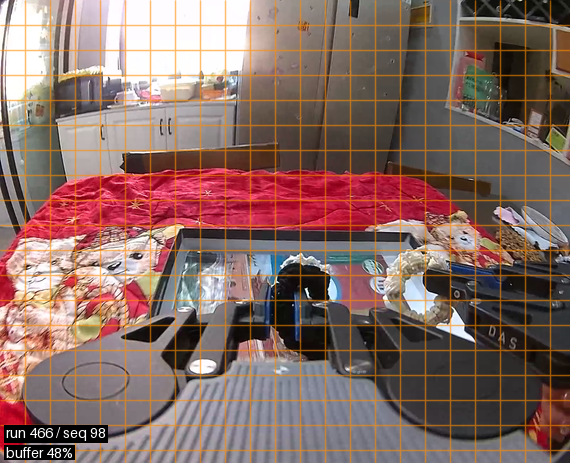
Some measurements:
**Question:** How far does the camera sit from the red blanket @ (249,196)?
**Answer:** 46.9 cm.

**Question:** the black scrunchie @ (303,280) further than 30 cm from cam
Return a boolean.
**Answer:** False

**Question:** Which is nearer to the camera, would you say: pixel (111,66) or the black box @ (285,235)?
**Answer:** The black box @ (285,235).

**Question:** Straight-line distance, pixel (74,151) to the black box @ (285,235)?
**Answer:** 195.3 cm.

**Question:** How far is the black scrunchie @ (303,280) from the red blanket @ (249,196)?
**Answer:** 33.9 cm.

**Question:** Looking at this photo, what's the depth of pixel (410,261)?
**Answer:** 18.9 cm.

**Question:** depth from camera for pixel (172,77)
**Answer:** 169.9 cm.

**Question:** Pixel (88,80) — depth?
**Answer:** 121.8 cm.

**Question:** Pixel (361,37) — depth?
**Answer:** 110.8 cm.

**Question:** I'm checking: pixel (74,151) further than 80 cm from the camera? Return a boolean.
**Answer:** True

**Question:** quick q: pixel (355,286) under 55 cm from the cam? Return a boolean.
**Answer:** True

